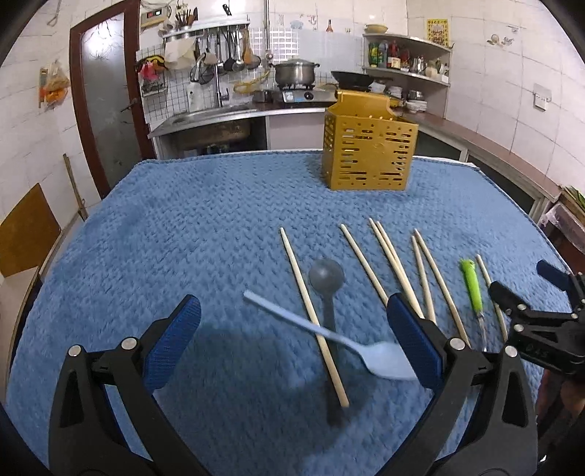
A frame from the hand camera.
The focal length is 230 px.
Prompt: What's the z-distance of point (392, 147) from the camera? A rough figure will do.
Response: approximately 33 cm

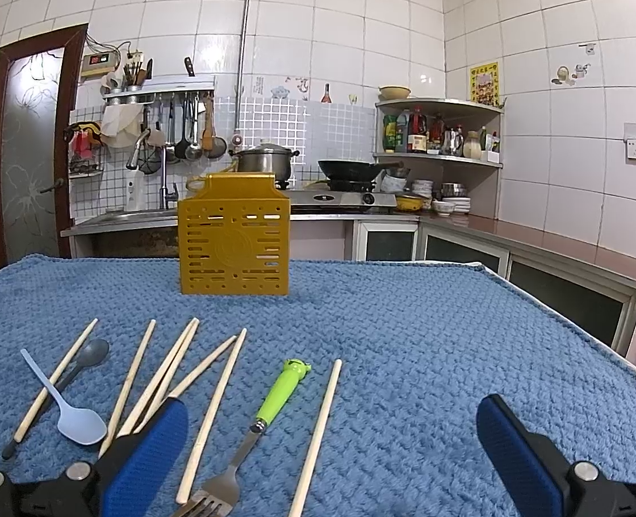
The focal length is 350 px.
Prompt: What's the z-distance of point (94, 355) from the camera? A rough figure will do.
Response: approximately 27 cm

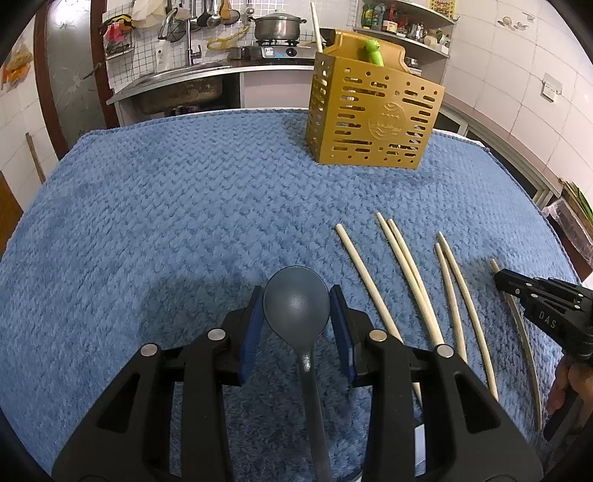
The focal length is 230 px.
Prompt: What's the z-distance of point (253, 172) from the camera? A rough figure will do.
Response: approximately 24 cm

